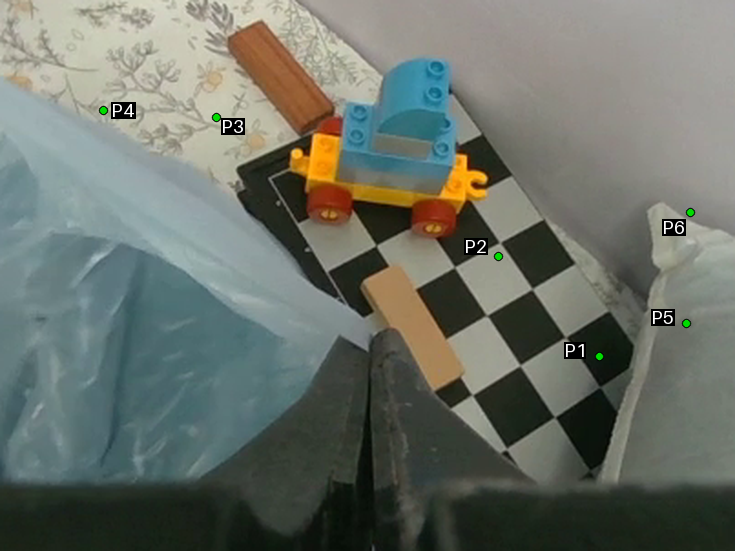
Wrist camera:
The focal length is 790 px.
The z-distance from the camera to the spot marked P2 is 49.5 cm.
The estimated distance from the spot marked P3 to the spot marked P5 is 33.4 cm.
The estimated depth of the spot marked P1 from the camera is 48.0 cm.
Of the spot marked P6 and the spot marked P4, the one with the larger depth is the spot marked P4.
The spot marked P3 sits 54.5 cm from the camera.
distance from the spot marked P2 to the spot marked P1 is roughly 8.6 cm
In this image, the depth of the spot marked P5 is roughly 38.5 cm.
